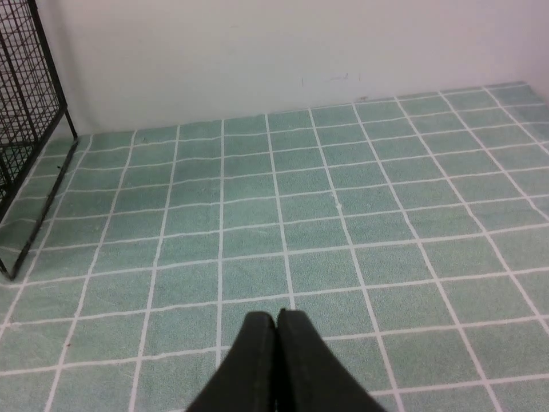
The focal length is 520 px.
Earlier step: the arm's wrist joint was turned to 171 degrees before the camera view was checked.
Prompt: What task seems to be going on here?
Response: No clear task; the gripper is over an empty surface

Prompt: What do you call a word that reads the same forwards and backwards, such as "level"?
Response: A palindrome

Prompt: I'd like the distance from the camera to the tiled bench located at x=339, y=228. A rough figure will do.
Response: 400 mm

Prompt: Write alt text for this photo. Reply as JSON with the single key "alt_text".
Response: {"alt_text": "A dark gripper points over a green tiled surface, with a black mesh object at the left and a pale wall behind."}

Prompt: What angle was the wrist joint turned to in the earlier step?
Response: The wrist joint was turned to 171 degrees.

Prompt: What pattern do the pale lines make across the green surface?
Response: A grid of rectangles

